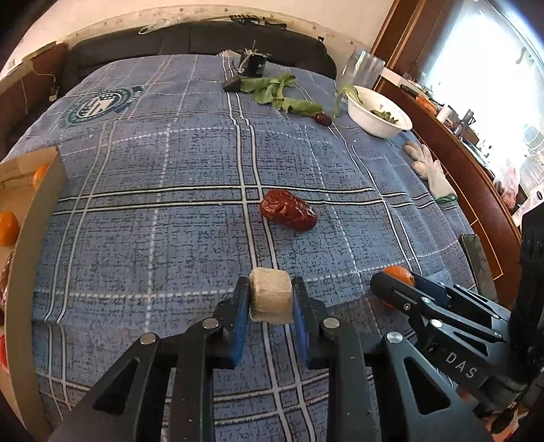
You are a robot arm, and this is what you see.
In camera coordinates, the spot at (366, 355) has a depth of 6.0 cm.
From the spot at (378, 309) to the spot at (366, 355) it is 10.1 cm.
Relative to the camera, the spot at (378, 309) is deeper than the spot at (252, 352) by 3.5 cm.
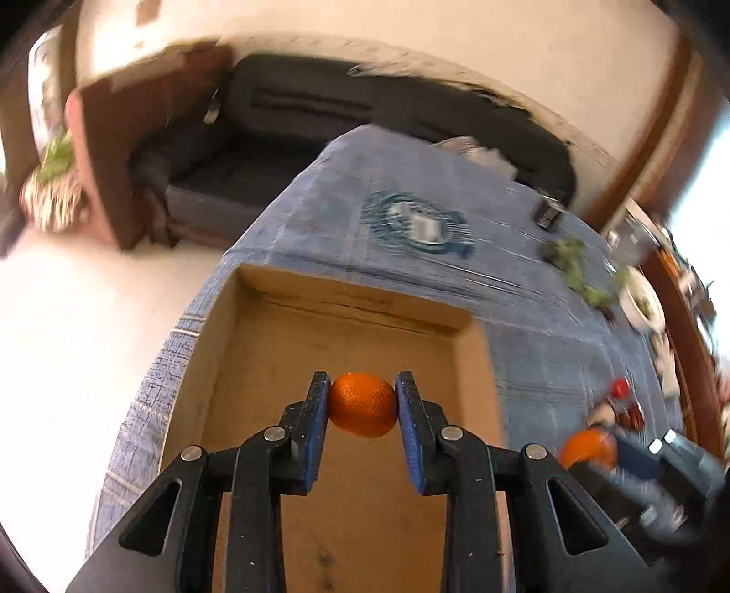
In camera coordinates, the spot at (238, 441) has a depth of 15.5 cm.
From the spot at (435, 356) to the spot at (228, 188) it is 100.7 cm.
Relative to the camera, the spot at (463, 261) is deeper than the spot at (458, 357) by 9.8 cm.
